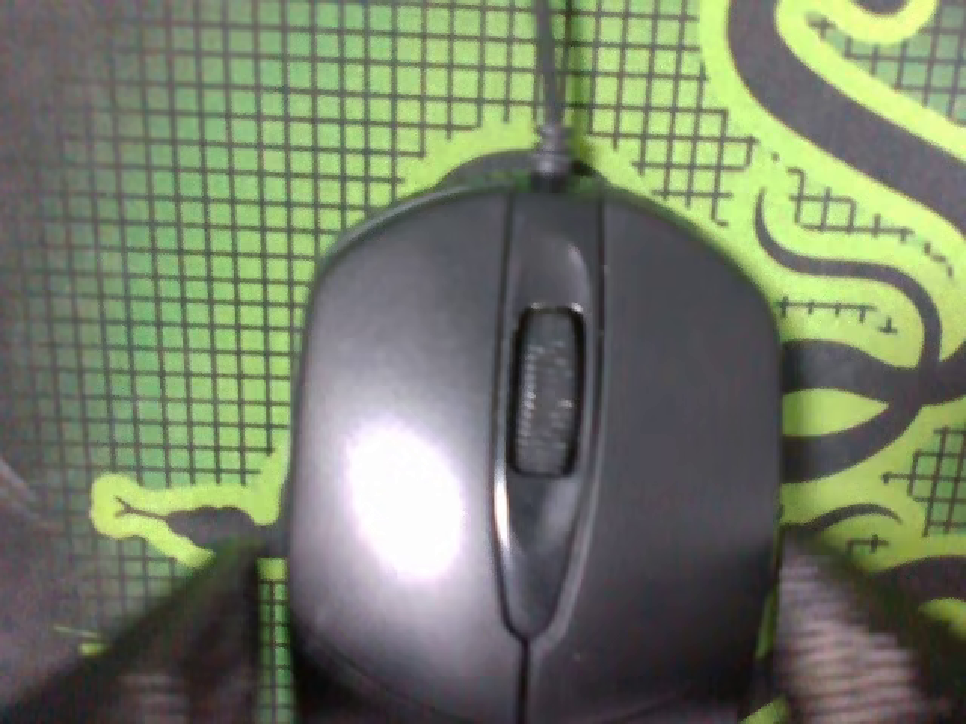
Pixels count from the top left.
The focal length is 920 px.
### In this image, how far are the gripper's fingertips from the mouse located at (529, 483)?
Around 2.5 centimetres.

